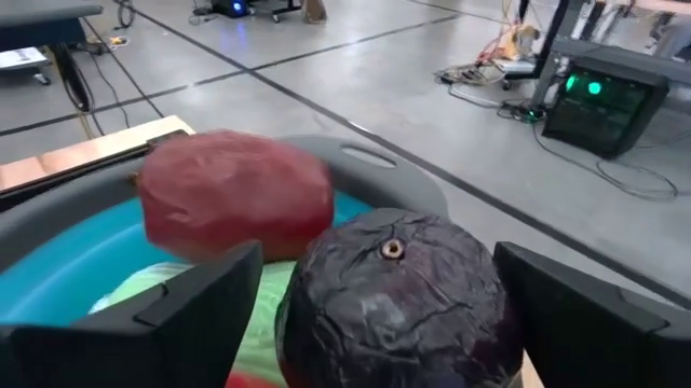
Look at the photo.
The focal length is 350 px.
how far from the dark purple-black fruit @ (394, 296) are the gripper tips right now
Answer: around 1.3 in
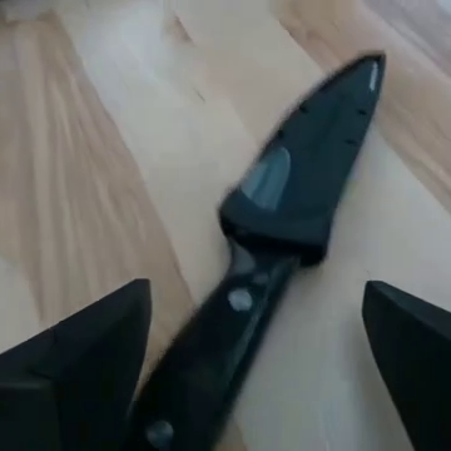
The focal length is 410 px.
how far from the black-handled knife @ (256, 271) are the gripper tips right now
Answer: around 0.3 in
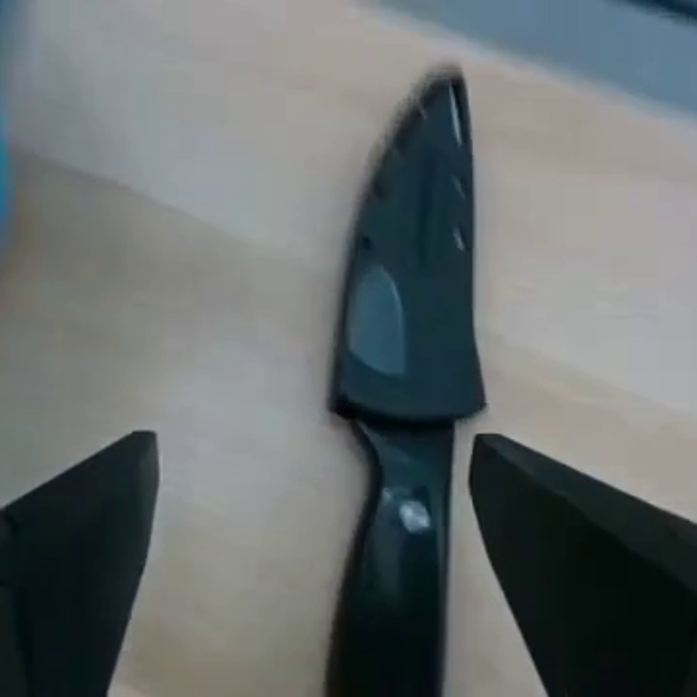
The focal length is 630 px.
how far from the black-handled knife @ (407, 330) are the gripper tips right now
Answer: around 7.6 in
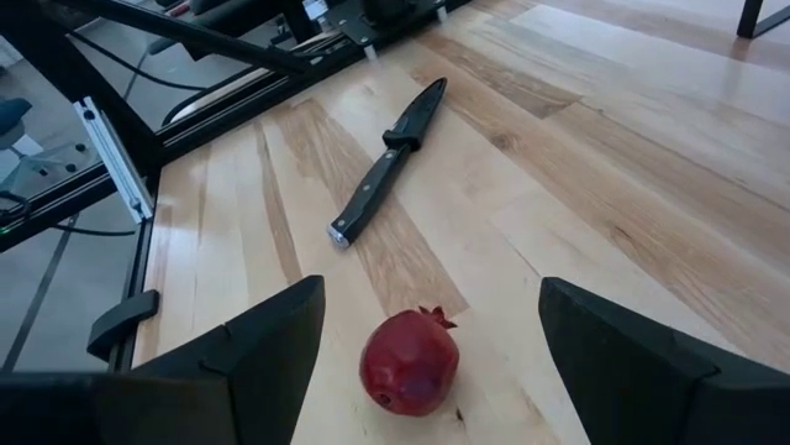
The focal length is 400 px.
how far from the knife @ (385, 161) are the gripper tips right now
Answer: around 9.0 in
